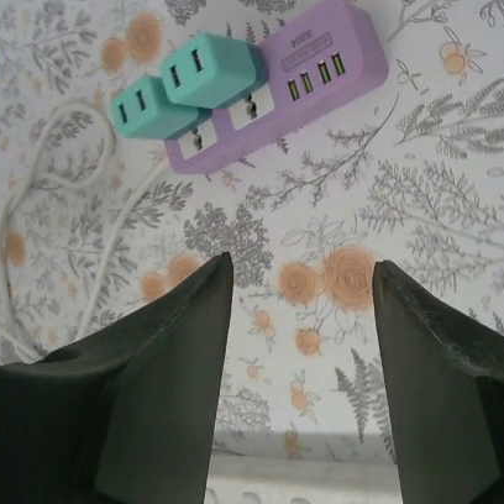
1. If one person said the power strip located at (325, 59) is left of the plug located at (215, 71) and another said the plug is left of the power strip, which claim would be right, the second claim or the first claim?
The second claim.
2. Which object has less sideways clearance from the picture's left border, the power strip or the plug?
The plug.
